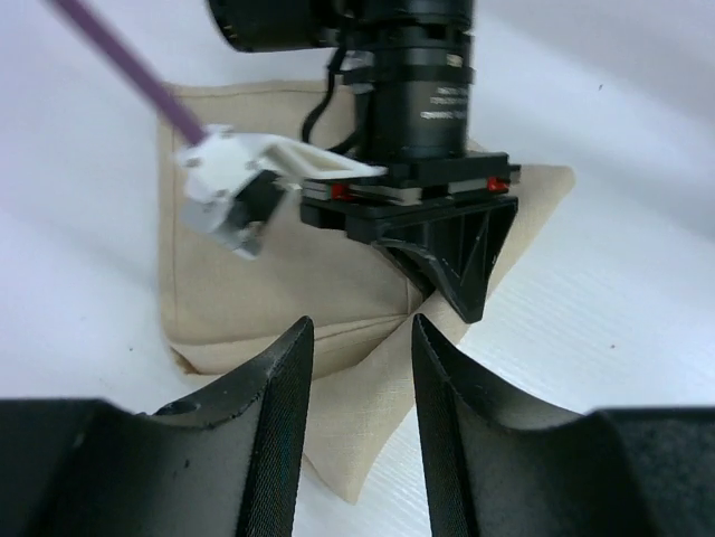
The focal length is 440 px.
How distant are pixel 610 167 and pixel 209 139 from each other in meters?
0.317

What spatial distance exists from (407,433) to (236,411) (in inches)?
8.28

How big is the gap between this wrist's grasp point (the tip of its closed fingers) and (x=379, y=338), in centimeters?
13.4

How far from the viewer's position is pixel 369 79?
194mm

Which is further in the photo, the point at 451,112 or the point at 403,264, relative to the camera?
the point at 403,264

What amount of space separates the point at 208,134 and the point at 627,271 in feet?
0.985

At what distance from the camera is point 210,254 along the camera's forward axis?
0.287m

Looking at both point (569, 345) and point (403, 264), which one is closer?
point (403, 264)

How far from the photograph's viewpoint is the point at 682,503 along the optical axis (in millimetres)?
30

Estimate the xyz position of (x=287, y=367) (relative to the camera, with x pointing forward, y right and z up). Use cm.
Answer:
(10.3, -1.8, -2.3)

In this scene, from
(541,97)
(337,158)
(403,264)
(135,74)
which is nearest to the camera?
(135,74)

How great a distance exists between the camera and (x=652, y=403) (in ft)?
0.938

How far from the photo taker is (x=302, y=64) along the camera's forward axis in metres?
0.341

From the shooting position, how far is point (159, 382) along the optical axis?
260mm

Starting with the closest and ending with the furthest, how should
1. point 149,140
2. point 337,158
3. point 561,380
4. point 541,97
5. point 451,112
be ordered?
point 337,158, point 451,112, point 561,380, point 149,140, point 541,97

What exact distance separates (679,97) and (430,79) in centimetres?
30.5

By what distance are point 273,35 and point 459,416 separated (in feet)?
0.661

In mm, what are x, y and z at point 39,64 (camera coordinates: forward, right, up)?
(319, -238, 151)

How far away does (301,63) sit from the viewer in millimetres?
341

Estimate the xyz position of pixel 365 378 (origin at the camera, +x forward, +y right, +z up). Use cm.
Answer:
(25.4, 0.1, -6.3)

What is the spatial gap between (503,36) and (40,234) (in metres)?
0.382

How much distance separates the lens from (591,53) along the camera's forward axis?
0.374m

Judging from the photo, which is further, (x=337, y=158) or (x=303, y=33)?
(x=303, y=33)

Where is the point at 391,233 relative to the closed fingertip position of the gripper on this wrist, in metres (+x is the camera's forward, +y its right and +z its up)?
(0.042, 0.014, 0.035)

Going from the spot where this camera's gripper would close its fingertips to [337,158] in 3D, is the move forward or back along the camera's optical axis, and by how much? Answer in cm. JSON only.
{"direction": "forward", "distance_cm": 2.4}

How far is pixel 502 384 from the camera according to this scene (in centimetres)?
9.2

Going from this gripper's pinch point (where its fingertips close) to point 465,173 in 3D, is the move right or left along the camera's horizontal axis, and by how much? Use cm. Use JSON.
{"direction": "right", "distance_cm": 4.8}
